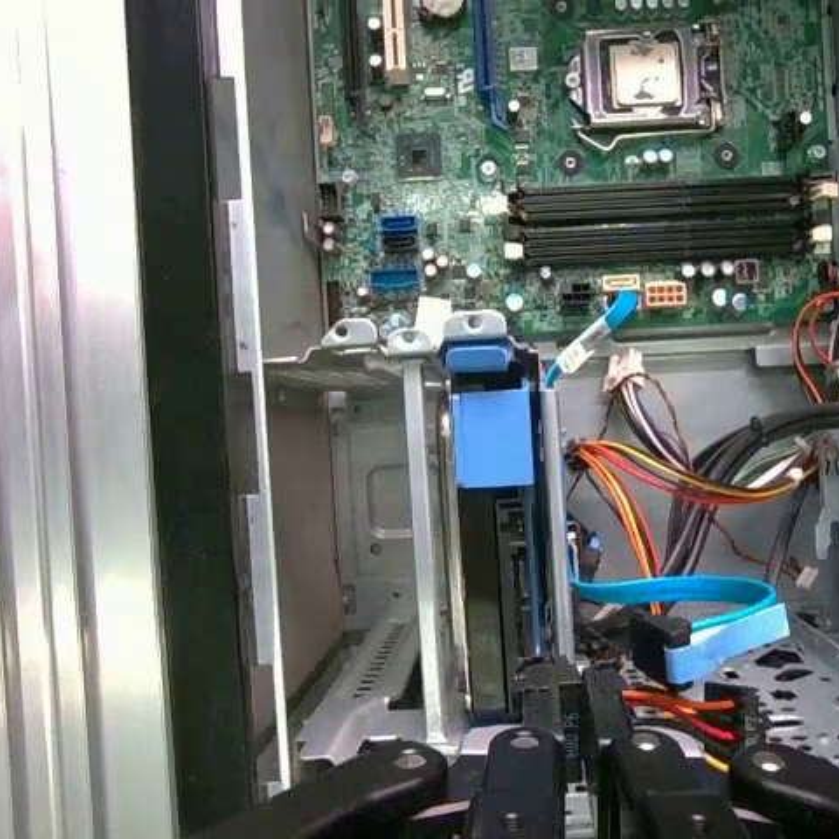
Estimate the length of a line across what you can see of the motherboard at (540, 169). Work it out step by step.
Physical size: about 25.1 cm
Edges: (318, 169), (832, 169)
Size in the image = 832 - 318 = 514 px
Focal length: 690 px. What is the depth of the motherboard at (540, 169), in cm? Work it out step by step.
Distance = focal length * physical size / size in the image = 690 * 25.1 / 514 = 33.7 cm
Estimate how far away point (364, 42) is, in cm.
33.1
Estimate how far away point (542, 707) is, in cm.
14.0
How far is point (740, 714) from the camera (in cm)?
17.5
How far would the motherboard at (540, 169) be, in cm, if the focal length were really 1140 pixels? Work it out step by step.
Distance = focal length * physical size / size in the image = 1140 * 25.1 / 514 = 55.7 cm
